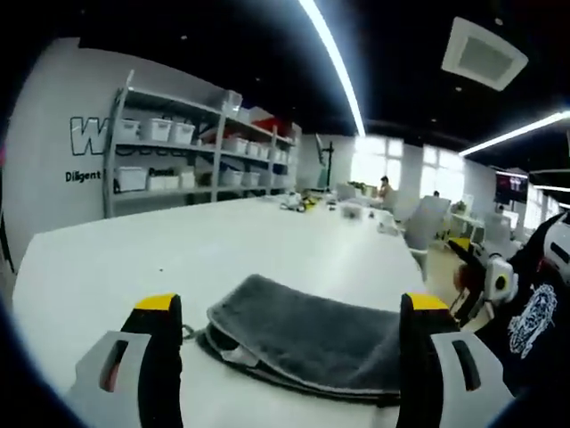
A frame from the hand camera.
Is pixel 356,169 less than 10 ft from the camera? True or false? false
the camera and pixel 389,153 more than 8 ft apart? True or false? true
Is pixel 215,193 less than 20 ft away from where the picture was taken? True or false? true
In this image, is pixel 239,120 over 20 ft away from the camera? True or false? false
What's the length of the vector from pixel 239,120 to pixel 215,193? I'd say 4.0 ft.
